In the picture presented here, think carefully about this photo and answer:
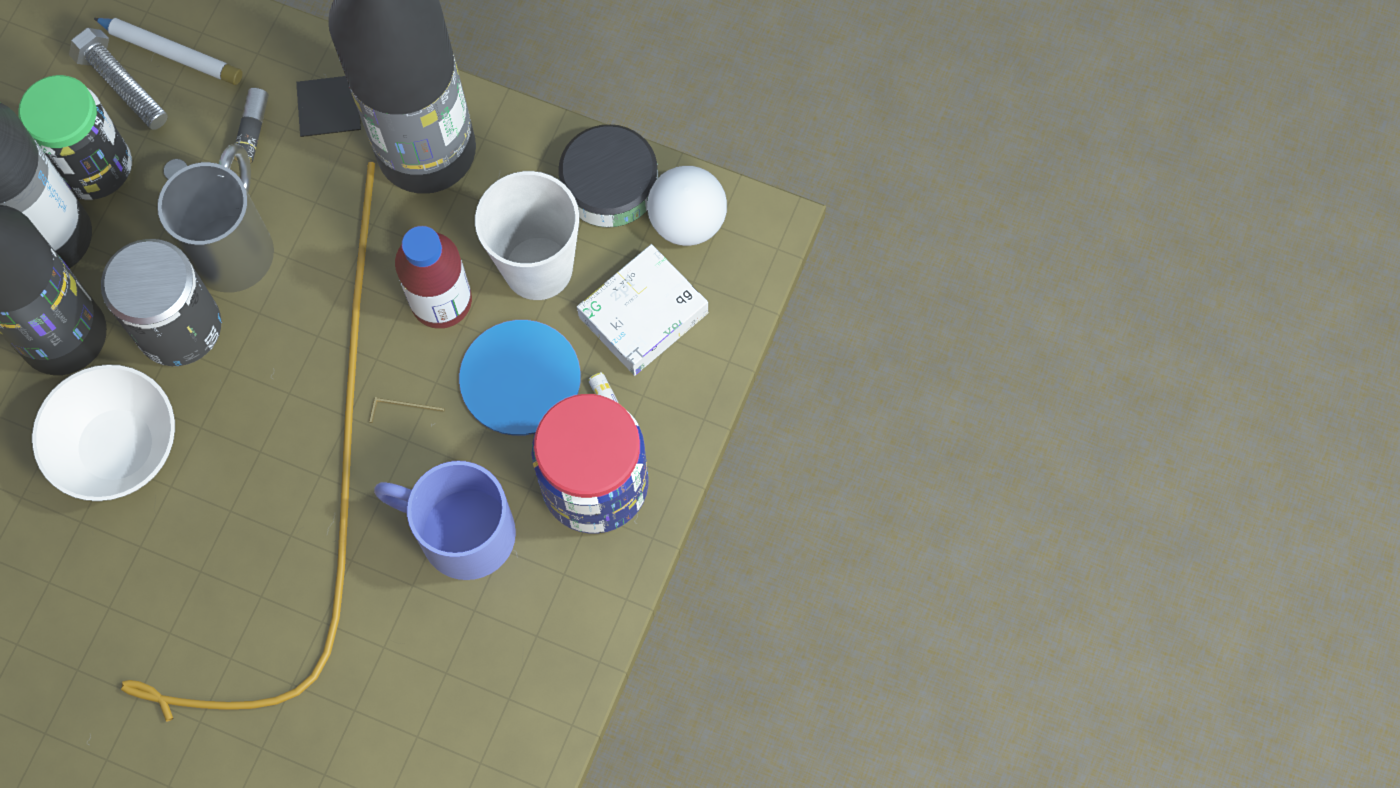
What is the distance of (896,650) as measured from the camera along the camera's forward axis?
2.354m

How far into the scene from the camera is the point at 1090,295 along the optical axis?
97.88 inches

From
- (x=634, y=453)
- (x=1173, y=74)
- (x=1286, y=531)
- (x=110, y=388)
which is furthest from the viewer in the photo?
(x=1173, y=74)

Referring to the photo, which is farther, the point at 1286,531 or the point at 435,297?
the point at 1286,531

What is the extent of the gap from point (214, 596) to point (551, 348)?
344mm

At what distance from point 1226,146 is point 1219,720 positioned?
699mm

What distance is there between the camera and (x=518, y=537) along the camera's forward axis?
173.2 centimetres

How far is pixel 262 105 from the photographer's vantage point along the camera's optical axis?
184.4 centimetres

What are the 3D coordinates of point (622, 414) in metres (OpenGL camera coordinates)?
(-0.061, -0.016, -1.645)

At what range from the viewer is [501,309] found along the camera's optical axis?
179.6 cm

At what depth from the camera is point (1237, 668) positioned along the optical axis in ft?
7.687

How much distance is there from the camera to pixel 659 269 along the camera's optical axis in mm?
1776

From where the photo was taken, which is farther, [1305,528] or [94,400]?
[1305,528]

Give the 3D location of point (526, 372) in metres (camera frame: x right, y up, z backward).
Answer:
(-0.146, 0.018, -1.773)

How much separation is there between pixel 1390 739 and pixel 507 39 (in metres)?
1.322

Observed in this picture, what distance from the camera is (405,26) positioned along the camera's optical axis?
5.223 feet

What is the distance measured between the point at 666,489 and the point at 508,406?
0.151m
